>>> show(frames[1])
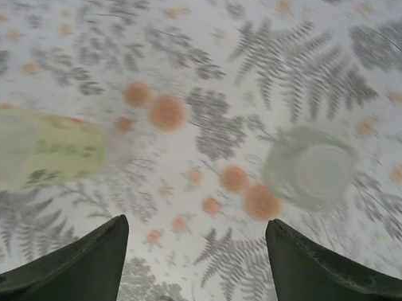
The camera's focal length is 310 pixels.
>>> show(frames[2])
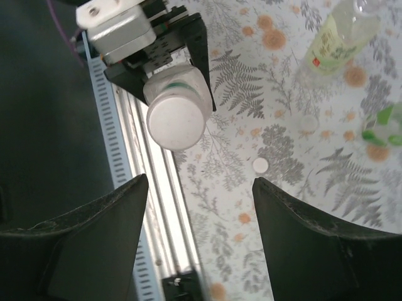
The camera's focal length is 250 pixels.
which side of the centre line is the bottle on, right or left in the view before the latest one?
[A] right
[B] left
B
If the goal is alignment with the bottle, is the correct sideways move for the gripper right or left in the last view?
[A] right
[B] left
A
